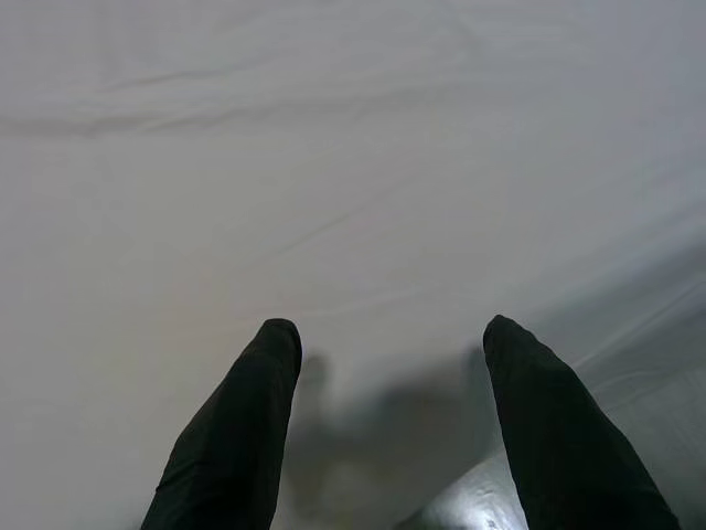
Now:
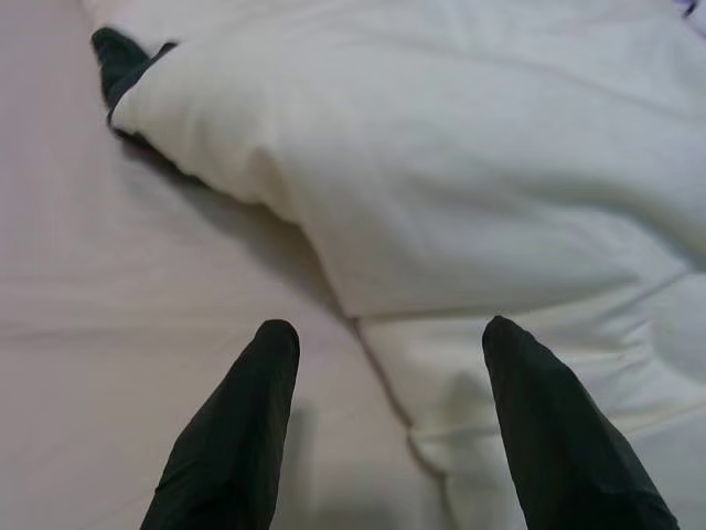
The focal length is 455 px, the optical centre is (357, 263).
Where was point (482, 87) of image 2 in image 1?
out of view
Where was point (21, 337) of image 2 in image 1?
[177, 109]
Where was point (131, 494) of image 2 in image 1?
[298, 221]
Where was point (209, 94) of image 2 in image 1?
out of view
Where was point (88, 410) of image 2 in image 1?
[247, 160]
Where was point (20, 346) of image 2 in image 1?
[177, 116]
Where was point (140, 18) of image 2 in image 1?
out of view
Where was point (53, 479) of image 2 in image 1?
[230, 213]
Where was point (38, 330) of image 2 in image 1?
[189, 102]
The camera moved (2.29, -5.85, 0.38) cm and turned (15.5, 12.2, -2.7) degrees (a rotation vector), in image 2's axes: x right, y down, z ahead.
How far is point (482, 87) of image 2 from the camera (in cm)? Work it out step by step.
Match in image 1: out of view, so can't triangulate
Estimated depth ≈ 13.1 cm
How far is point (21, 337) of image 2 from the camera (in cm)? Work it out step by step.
Match in image 1: (177, 109)
Lens distortion: small
With the camera's turn undone = (177, 109) rotated by (-15.5, -12.2, 2.7) degrees = (73, 218)
Parallax in y = 218 - 337 = -119 px
Pixels from centre = 218 - 263 = -45 px
Depth = (focal length · move down - pixels from centre · move ahead) / parallax = (455 · (-5.85) - (-45) · 0.38) / (-119) = (-2661.75 - (-17.1)) / (-119) = -2644.65 / (-119) = 22.2 cm
